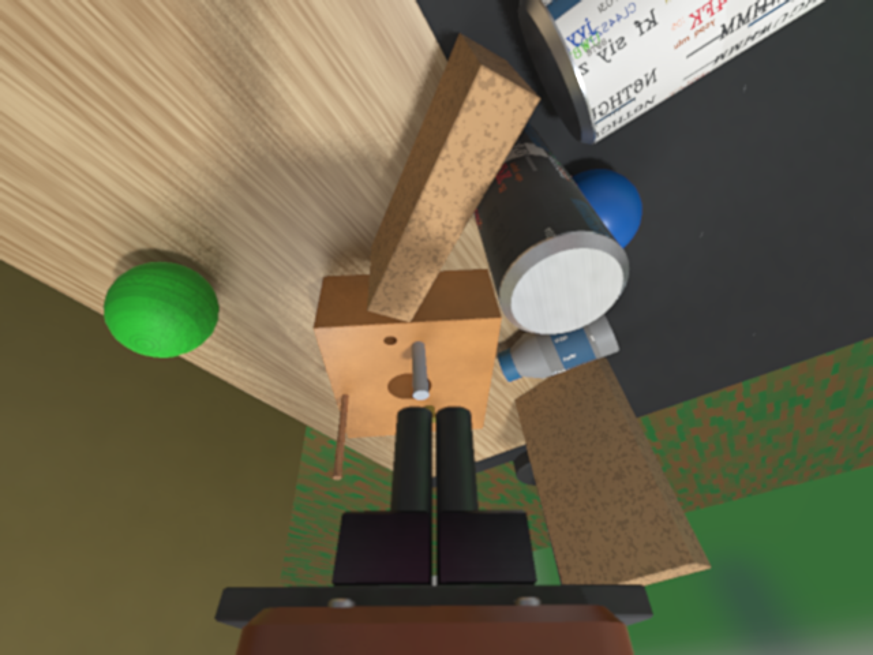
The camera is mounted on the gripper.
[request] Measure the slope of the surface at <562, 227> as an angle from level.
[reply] Roughly 90°
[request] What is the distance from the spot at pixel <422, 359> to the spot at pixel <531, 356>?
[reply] Roughly 11.6 cm
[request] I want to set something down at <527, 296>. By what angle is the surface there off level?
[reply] Roughly 0°
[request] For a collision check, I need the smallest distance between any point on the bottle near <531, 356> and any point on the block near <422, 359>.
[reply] Roughly 1.4 cm
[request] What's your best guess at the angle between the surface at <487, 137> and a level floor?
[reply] Roughly 0°
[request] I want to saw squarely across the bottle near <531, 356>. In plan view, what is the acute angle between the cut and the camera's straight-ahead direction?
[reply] Roughly 29°
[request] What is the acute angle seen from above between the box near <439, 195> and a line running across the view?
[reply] Roughly 64°
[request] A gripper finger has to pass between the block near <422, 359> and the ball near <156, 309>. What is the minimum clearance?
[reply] Roughly 7.2 cm
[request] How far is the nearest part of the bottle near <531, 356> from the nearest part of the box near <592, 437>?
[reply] Roughly 3.0 cm
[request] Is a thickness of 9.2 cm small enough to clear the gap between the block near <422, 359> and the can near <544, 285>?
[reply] No
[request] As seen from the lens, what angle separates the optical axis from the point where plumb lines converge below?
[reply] Roughly 46°
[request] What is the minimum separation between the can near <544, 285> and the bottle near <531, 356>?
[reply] Roughly 12.5 cm
